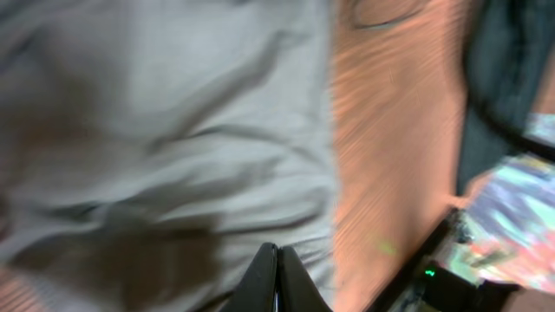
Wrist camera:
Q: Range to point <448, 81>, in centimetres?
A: 38.1
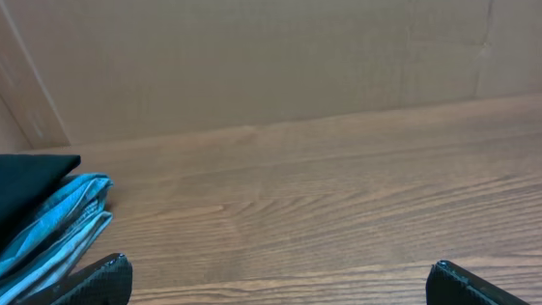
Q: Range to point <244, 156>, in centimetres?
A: 51.1
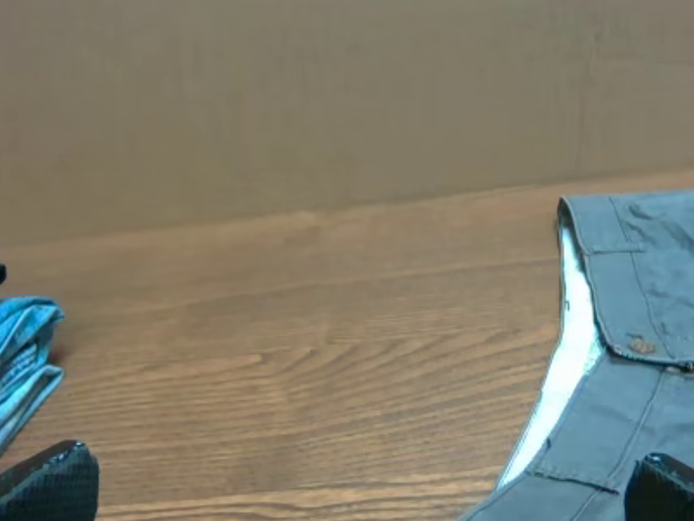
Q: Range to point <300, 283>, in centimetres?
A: 48.9
